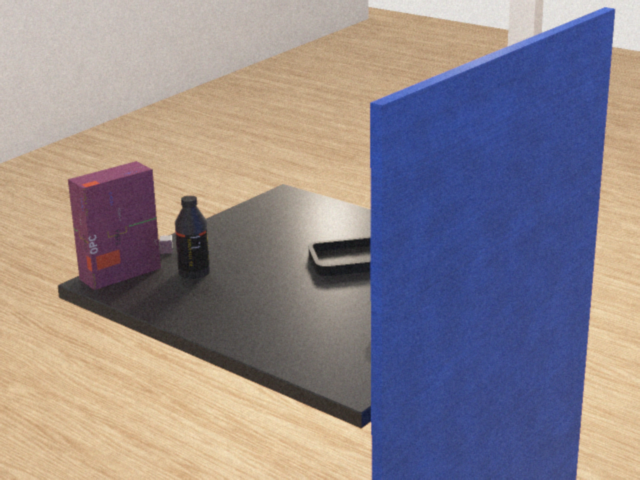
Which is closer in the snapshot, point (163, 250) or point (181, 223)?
point (181, 223)

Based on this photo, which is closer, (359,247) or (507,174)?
(507,174)

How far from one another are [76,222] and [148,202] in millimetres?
137

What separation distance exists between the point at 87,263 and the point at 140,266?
106 millimetres

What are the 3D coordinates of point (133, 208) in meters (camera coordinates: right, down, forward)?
(-0.344, -0.058, 2.161)

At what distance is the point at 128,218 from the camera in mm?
2161

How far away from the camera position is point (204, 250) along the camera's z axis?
2.188 m

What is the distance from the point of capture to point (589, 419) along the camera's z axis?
124.65 inches

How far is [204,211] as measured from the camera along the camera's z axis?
4.546 m

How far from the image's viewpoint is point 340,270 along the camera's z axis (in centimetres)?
219.8

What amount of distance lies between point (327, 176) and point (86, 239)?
2.781 m

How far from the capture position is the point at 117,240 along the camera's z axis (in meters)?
2.161

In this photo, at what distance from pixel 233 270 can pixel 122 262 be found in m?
0.209

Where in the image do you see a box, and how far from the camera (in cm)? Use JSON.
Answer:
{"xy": [115, 224], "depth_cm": 214.8}

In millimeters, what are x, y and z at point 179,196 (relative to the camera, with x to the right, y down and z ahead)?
(-563, -174, 4693)

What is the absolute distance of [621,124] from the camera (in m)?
5.383

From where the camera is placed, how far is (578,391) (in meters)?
2.280

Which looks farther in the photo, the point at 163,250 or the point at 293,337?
the point at 163,250
